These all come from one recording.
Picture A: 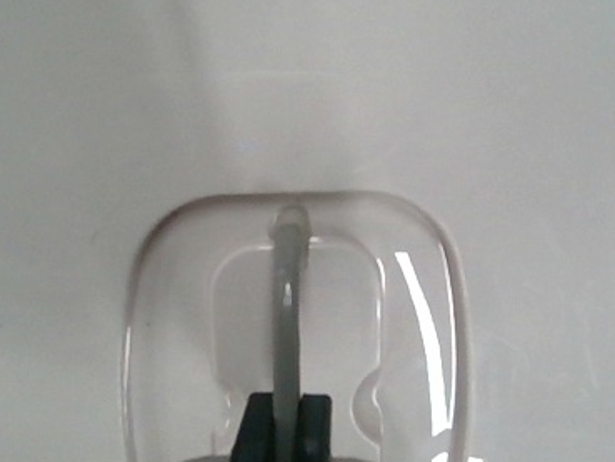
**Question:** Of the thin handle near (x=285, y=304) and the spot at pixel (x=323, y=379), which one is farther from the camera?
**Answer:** That's the spot at pixel (x=323, y=379).

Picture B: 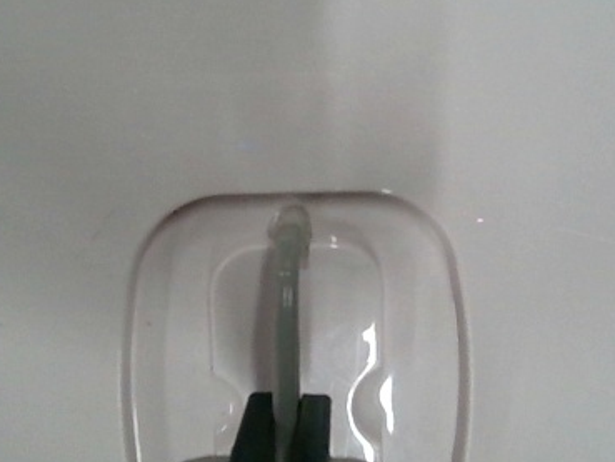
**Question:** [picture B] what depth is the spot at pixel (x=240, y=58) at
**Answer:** The depth is 20.1 cm.

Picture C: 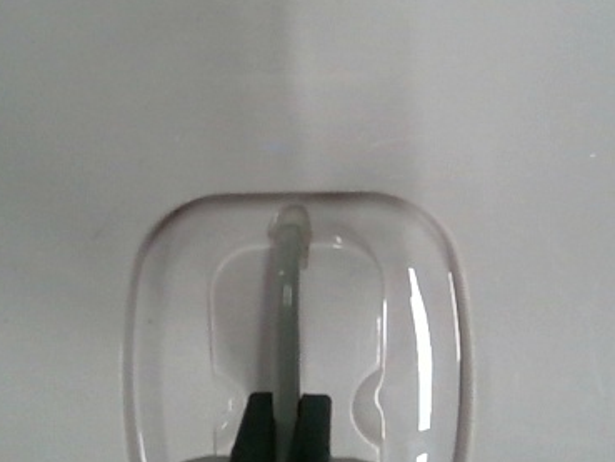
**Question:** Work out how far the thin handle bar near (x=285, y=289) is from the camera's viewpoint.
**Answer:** Roughly 17.3 cm.

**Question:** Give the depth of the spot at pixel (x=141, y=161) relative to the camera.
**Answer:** 17.6 cm, roughly.

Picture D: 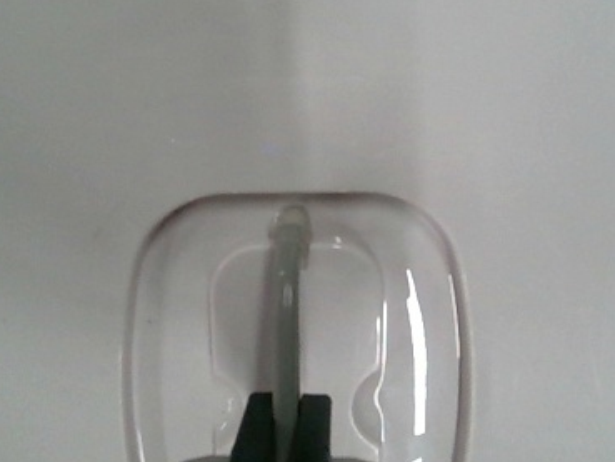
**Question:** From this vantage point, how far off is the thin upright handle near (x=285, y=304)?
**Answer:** Close to 16.8 cm.

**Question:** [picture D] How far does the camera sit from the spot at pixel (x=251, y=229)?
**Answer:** Roughly 18.5 cm.

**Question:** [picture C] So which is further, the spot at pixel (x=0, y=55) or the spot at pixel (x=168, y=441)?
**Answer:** My answer is the spot at pixel (x=168, y=441).

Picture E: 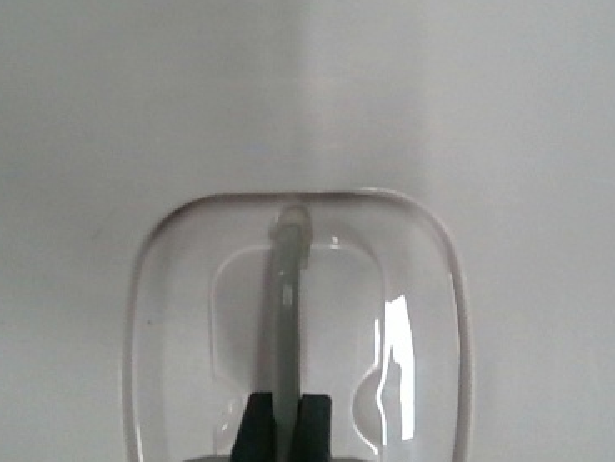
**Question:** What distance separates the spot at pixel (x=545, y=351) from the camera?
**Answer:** About 18.8 cm.

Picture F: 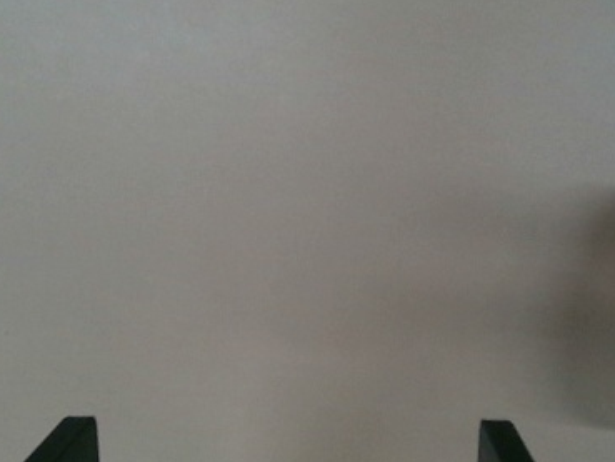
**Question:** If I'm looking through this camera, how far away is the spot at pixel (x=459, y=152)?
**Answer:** Maybe 63.5 cm.

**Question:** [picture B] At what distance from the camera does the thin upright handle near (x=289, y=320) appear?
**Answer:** I'd say 17.7 cm.

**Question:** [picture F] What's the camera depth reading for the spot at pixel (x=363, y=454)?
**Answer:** Looks like 70.4 cm.

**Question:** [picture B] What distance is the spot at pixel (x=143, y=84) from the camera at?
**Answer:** Estimated at 21.0 cm.

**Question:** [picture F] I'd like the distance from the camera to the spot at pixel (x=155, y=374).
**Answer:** The camera is 69.9 cm from the spot at pixel (x=155, y=374).

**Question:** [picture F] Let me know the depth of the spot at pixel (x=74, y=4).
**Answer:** About 62.8 cm.

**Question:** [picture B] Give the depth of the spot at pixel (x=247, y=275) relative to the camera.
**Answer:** About 20.5 cm.

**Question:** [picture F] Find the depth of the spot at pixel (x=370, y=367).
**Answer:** Close to 68.4 cm.

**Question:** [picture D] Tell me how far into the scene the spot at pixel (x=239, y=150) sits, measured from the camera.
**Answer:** Somewhere near 17.5 cm.

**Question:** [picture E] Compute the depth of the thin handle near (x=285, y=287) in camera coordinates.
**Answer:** I'd estimate 17.2 cm.

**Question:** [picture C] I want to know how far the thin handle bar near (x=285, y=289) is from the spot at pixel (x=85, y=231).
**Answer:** Approximately 5.8 cm.

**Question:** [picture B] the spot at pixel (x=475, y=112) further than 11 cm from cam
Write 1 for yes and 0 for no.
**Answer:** 1

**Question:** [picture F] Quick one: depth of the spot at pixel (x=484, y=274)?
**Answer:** 65.8 cm or so.

